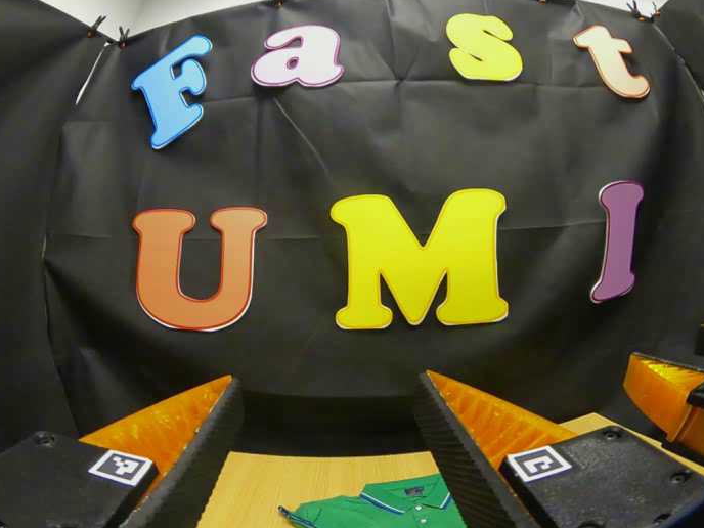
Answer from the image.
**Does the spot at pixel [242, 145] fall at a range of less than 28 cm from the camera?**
nope

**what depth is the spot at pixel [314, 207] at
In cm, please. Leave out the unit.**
54.4

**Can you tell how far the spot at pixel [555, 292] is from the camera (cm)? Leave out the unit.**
52.5

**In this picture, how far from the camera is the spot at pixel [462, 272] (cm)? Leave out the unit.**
53.2

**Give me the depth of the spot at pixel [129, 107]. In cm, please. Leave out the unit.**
52.9

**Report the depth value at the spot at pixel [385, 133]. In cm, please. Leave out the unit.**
54.1

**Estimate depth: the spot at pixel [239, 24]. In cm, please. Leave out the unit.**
52.5

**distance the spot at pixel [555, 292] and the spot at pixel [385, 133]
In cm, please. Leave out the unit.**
46.3

